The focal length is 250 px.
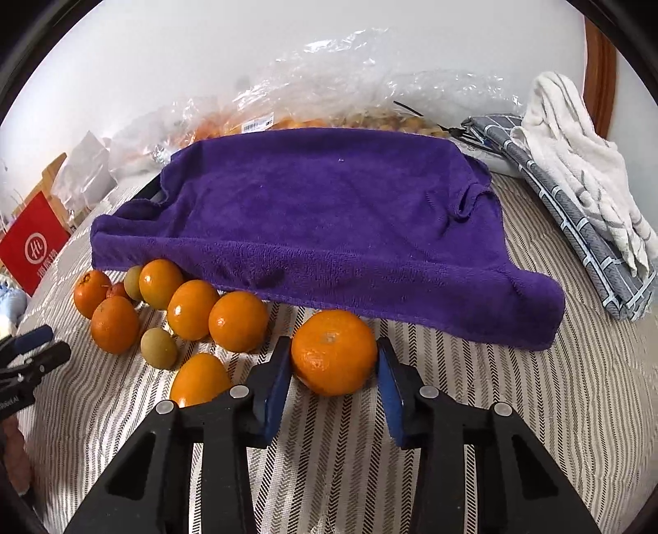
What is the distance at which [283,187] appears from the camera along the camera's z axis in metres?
0.227

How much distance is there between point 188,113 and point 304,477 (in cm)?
48.9

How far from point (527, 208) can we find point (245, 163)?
1.095 ft

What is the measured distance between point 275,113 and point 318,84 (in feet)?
0.260

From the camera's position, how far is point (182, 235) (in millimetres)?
191

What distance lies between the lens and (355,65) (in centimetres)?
26.5

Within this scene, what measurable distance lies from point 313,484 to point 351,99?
15.86 inches

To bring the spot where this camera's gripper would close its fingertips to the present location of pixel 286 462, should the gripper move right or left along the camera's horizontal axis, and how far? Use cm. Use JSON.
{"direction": "left", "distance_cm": 2.3}

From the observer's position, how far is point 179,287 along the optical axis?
0.126 metres

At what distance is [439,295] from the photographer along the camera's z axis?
4.63 inches

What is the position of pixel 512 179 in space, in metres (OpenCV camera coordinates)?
(0.233, -0.131, 0.253)

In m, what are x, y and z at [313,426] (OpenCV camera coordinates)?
(-0.009, 0.068, 0.104)

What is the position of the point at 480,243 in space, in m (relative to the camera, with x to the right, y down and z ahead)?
(0.091, -0.022, 0.137)

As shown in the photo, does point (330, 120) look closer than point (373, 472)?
No

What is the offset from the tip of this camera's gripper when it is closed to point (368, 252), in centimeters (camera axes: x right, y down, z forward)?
(2.1, -5.4, 3.5)

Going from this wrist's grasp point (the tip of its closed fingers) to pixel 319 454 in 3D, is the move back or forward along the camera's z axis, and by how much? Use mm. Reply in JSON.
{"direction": "back", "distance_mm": 35}

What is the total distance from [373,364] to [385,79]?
0.355 meters

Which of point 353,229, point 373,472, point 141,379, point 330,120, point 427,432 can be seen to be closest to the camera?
point 427,432

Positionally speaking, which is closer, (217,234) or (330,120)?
(217,234)

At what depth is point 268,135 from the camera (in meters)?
0.266

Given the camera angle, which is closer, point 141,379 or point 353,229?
point 141,379

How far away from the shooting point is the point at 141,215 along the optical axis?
7.86 inches

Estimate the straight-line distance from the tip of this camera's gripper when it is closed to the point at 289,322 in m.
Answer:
0.031

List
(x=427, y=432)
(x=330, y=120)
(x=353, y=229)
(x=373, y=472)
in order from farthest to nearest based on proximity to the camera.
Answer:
(x=330, y=120)
(x=353, y=229)
(x=373, y=472)
(x=427, y=432)

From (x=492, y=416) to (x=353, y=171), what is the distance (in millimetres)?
239

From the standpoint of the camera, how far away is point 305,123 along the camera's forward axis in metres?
0.303

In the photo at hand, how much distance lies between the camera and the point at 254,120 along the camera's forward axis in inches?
12.71
